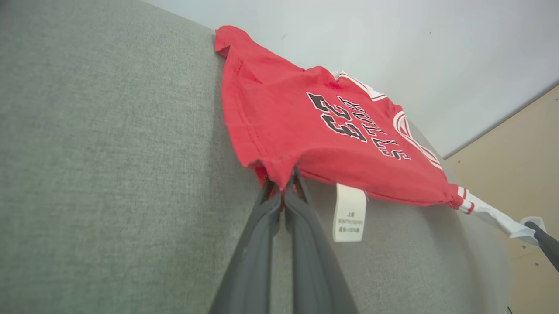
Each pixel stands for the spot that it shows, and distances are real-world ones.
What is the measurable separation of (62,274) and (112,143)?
0.077 m

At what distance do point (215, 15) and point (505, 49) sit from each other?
0.968m

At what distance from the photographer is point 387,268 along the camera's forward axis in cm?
20.6

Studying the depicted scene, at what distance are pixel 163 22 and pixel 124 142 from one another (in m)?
0.207

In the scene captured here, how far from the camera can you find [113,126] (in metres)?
0.138

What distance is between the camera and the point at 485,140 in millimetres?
1027

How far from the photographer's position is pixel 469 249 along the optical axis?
12.98 inches

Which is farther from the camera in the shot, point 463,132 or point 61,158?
point 463,132

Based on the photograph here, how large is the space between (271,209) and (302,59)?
1.925 ft

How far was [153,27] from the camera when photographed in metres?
0.234

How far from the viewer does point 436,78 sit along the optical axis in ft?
2.416

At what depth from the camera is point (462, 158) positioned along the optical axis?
1098mm

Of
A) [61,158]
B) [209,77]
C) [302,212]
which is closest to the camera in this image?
[302,212]

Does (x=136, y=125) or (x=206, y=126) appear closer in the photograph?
(x=136, y=125)

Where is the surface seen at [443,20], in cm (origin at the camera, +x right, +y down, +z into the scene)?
(45.4, -41.6, 57.3)

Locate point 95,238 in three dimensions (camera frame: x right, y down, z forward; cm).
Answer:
(-9.5, 3.7, 10.5)

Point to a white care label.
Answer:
(349, 213)

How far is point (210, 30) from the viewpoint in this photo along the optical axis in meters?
0.313
